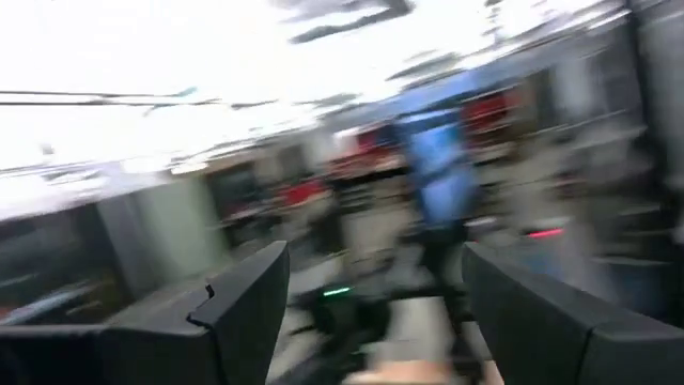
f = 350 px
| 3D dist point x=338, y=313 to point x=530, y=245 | 1.059 m. |
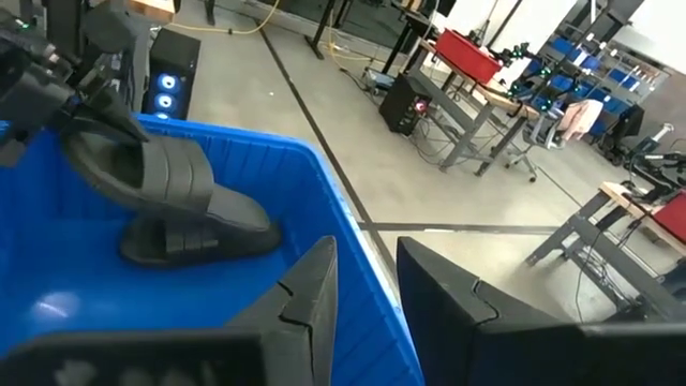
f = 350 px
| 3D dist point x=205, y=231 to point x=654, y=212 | 2.662 m. |
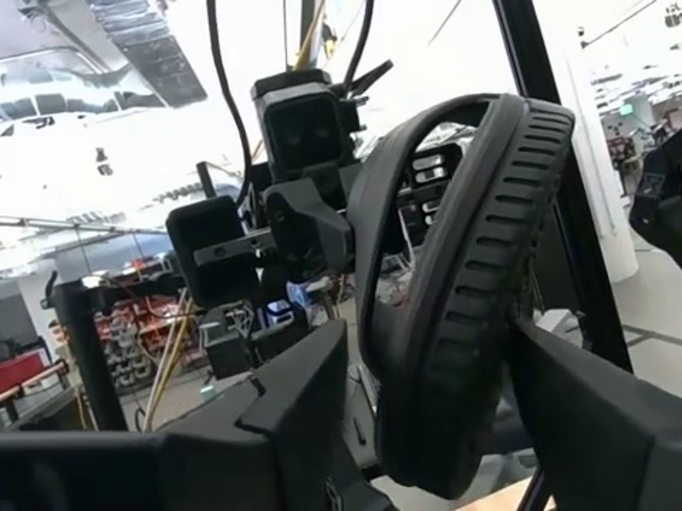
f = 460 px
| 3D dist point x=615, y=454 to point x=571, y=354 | 0.022 m. |
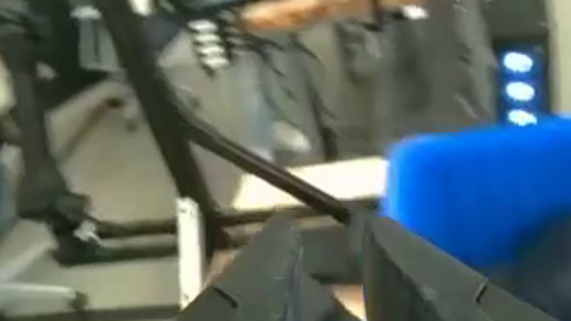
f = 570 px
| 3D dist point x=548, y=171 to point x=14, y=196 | 0.713 m. |
